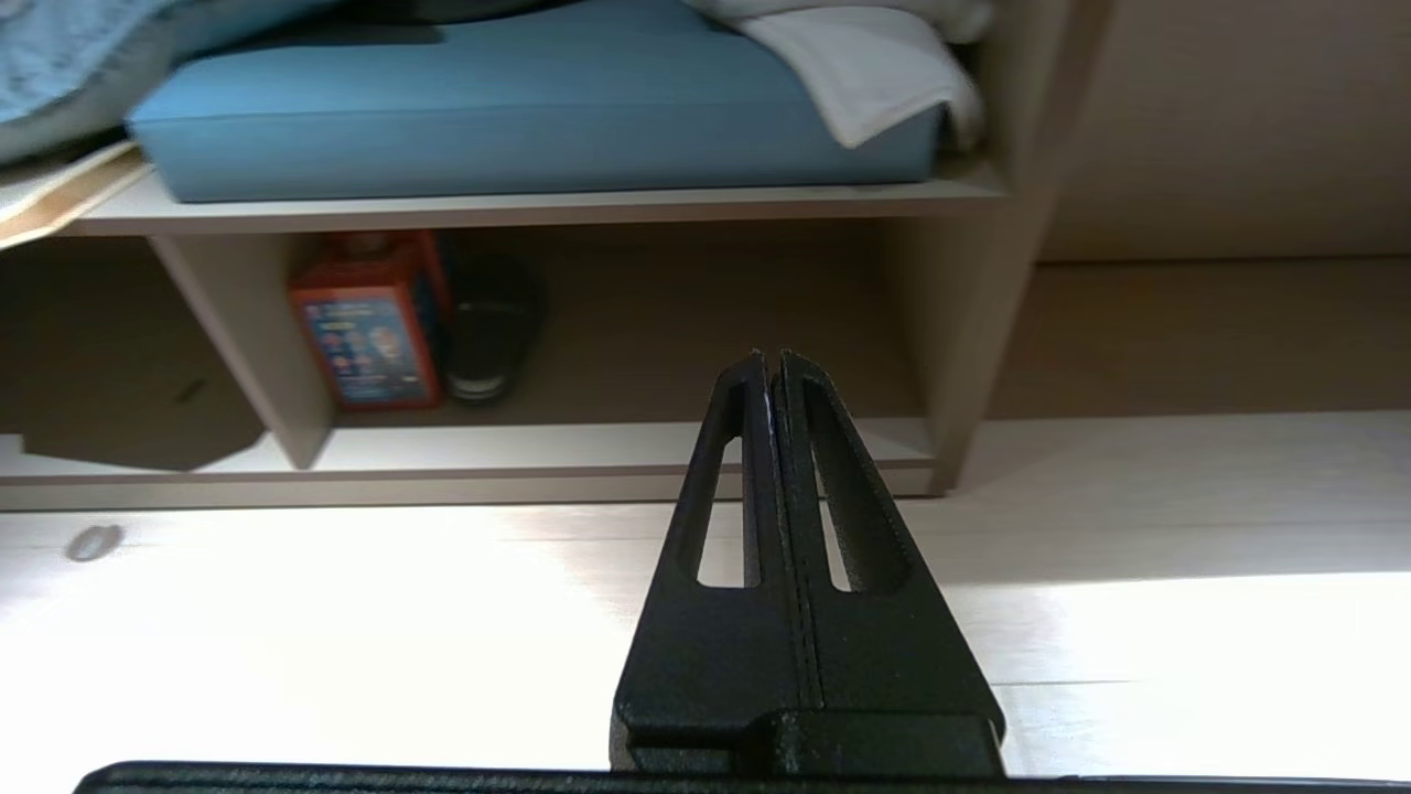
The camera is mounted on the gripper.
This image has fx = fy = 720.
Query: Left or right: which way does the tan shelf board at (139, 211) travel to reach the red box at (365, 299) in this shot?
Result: Right.
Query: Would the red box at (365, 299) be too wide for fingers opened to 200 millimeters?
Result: No.
